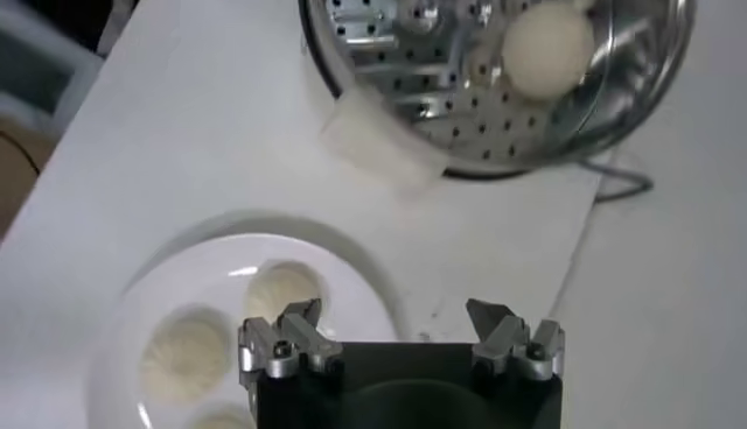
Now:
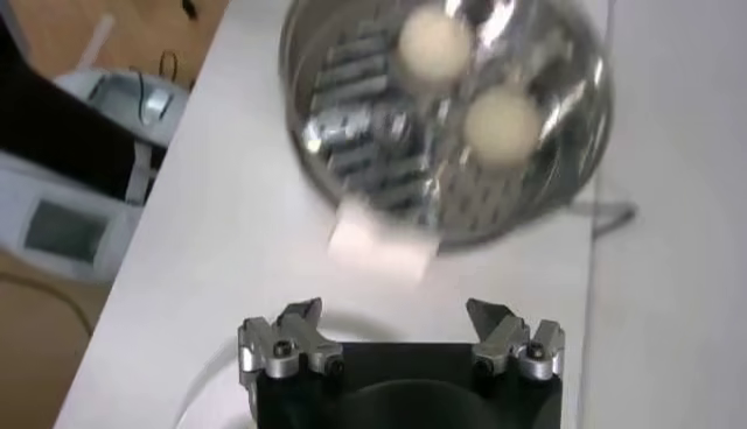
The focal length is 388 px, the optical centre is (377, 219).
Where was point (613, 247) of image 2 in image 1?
[612, 216]
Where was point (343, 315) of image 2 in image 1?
[319, 225]
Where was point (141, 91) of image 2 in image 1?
out of view
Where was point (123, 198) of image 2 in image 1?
[94, 48]
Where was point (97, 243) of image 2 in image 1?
[60, 93]
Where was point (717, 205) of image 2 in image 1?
[726, 197]
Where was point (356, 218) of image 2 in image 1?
[359, 116]
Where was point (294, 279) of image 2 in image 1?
[273, 175]
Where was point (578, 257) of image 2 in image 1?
[574, 218]
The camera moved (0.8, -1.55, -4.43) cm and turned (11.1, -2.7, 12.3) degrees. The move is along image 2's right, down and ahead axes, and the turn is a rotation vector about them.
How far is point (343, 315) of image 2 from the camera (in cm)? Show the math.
Same point in image 1: (319, 225)
Lens distortion: small
Corrected for the turn = (319, 225) rotated by (-11.1, 2.7, -12.3) degrees = (347, 311)
Shift in x = 347 − 343 = 4 px, too small to triangulate
Estimated depth ≈ 47.3 cm
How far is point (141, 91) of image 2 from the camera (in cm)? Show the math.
Same point in image 1: out of view, so can't triangulate
Estimated depth ≈ 105.4 cm
